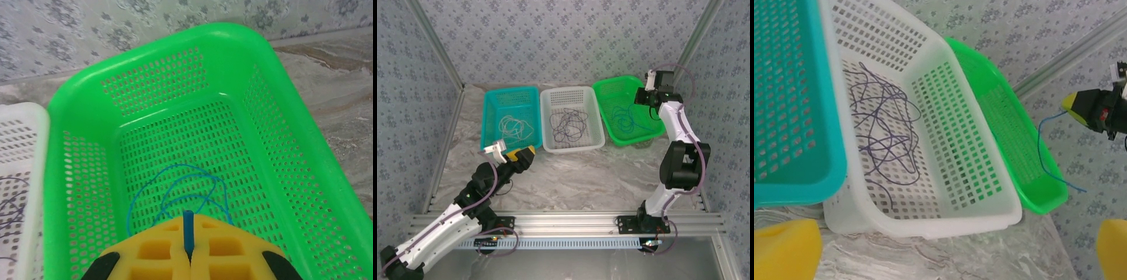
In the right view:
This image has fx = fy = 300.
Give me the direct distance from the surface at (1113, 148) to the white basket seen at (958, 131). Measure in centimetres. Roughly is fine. ~51cm
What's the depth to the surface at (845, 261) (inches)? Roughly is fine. ~12in
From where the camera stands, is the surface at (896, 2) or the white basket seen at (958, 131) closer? the white basket seen at (958, 131)
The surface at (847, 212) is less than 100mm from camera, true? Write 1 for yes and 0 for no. 0
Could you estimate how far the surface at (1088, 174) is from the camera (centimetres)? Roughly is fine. ~79cm
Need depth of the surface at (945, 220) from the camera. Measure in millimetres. ~277mm
